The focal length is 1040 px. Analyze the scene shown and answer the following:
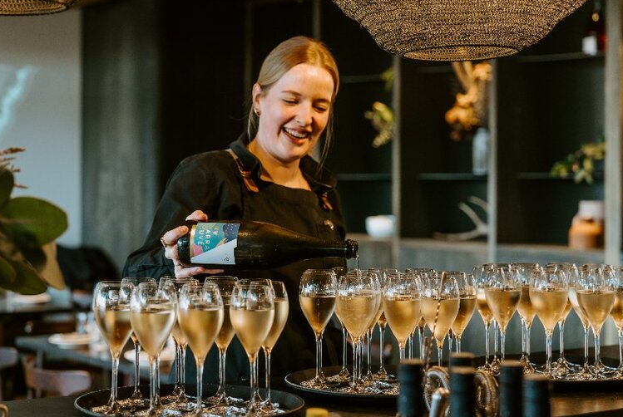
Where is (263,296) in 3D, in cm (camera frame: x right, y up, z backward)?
(-8, -14, -168)

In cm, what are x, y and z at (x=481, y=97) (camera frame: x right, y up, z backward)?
(94, 61, -580)

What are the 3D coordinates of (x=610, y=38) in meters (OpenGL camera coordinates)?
(1.35, 0.77, -4.77)

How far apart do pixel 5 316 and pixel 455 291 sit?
4.38 m

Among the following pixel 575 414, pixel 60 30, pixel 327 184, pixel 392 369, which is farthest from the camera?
pixel 60 30

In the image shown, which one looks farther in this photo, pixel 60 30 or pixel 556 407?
pixel 60 30

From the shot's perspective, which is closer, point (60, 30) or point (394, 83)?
point (394, 83)

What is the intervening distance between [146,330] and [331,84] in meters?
1.26

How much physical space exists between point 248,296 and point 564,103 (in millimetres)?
4368

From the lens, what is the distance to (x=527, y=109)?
5655 mm

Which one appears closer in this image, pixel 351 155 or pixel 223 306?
pixel 223 306

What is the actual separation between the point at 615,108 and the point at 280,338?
2.77 metres

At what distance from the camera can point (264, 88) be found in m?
2.71

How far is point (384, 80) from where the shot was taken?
660 centimetres

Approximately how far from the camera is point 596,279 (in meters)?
1.98

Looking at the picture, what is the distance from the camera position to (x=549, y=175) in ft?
18.1

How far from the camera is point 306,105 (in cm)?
264

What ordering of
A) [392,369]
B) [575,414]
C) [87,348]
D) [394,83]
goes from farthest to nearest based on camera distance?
1. [394,83]
2. [87,348]
3. [392,369]
4. [575,414]

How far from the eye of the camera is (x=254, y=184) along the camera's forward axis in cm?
265

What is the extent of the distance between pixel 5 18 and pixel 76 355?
3.82 metres

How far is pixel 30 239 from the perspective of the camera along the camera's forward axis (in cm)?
131

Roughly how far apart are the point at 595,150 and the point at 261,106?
9.64 feet

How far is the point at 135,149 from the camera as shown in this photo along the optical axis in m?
7.23
